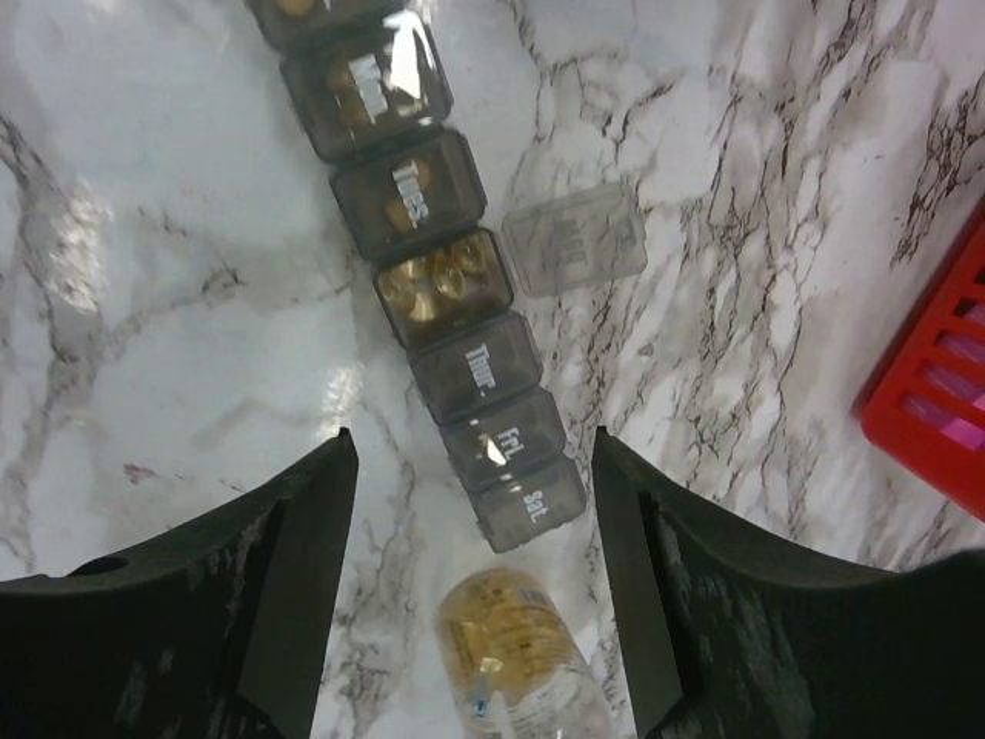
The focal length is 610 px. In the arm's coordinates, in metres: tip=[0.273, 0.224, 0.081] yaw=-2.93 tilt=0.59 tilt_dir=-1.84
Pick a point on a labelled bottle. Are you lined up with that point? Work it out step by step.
Labelled bottle: pixel (520, 681)
Where the gripper would land: (434, 388)
Error right in the image ≈ 0.019 m
Error up in the image ≈ -0.100 m
Image right, in the arm's axes = (cos(yaw), sin(yaw)) = (cos(-2.93), sin(-2.93)) = (-0.978, -0.210)
Image up, in the arm's axes = (-sin(yaw), cos(yaw)) = (0.210, -0.978)
Move = error right × image right + error up × image up = 0.019 × (-0.978, -0.210) + (-0.100) × (0.210, -0.978) = (-0.040, 0.094) m
Goal = tip + move = (0.273, 0.224) + (-0.040, 0.094) = (0.233, 0.318) m
Length of the move = √((-0.040)² + 0.094²) = 0.102 m
Lined up (within 0.02 m)? 0.102 ≥ 0.02, so no
